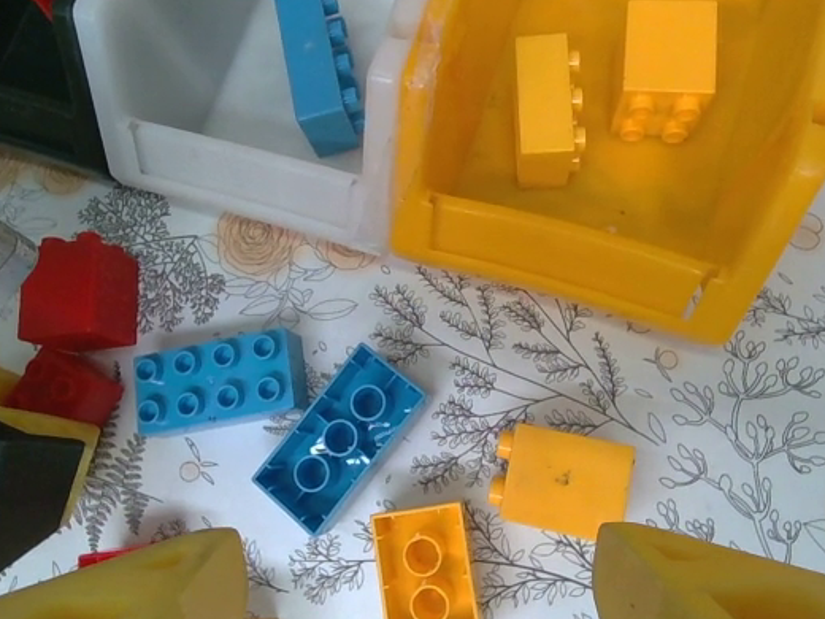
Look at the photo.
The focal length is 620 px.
If the photo were cut along a vertical line running between the small orange-yellow studded plastic brick near (427, 584) and the smaller orange-yellow brick near (551, 137), which piece would hold the smaller orange-yellow brick near (551, 137), the left or right one?

right

Which side of the small orange-yellow studded plastic brick near (427, 584) would I tap, right or left as seen in the image, to move it farther from the smaller orange-yellow brick near (551, 137)?

right

